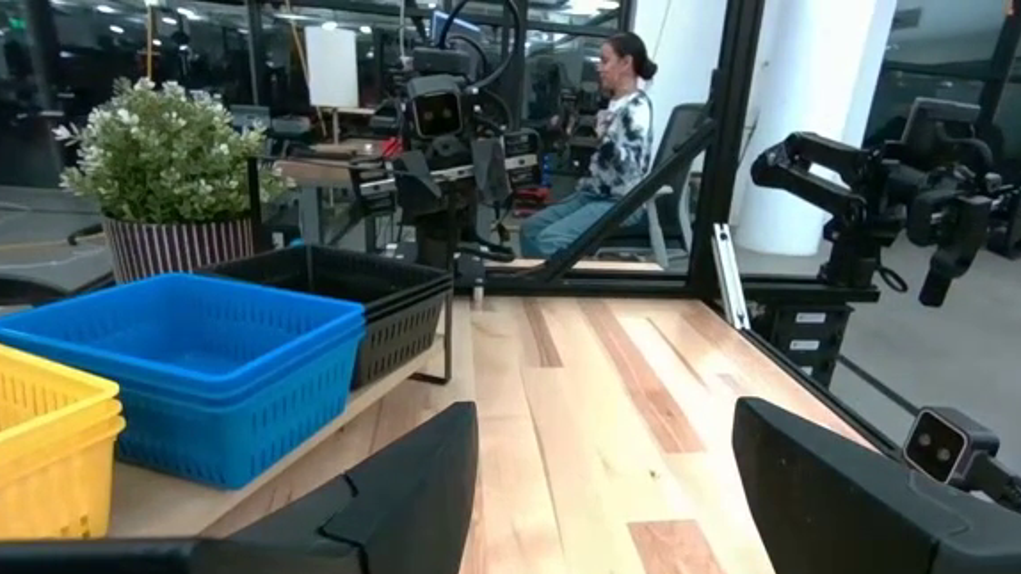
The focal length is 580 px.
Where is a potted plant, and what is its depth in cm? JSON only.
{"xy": [164, 153], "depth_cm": 49.5}
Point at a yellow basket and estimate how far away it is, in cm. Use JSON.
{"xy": [50, 423], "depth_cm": 20.9}
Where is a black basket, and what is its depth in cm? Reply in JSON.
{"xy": [306, 274], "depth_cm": 50.6}
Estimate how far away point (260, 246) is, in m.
0.573
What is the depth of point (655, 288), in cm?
81.8
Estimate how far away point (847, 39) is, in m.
4.351
